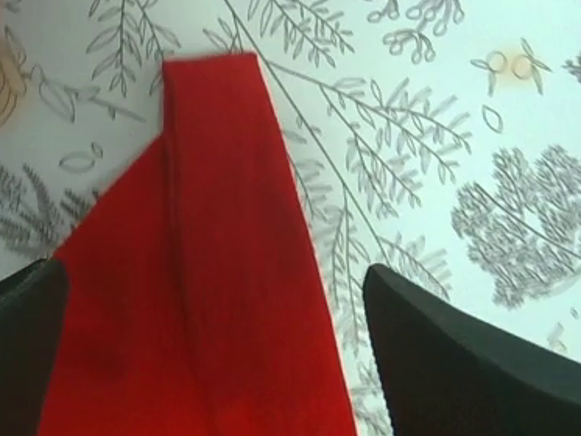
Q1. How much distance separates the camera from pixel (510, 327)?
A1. 211 millimeters.

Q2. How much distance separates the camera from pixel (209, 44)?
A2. 161 millimeters.

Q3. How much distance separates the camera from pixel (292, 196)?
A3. 176 millimeters.

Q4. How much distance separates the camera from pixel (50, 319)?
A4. 132 millimeters.

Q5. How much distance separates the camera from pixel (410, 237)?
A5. 192 millimeters.

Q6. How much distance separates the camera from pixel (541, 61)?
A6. 191 millimeters.

